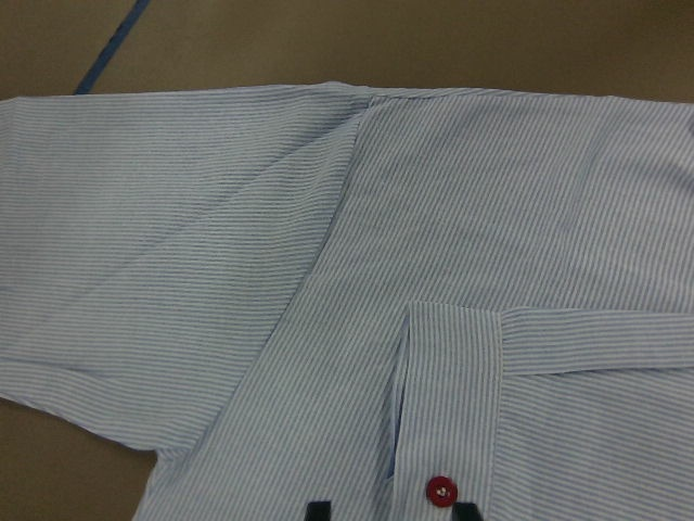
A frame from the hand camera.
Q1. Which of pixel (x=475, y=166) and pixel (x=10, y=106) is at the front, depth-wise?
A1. pixel (x=475, y=166)

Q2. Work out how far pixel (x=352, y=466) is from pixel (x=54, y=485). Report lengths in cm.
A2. 15.4 cm

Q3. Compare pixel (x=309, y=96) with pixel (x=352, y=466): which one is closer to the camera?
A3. pixel (x=352, y=466)

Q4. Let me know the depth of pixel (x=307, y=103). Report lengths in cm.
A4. 29.6 cm

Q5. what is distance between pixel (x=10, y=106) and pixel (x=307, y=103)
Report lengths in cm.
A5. 20.3 cm

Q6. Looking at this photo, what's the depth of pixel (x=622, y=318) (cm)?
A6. 23.3 cm

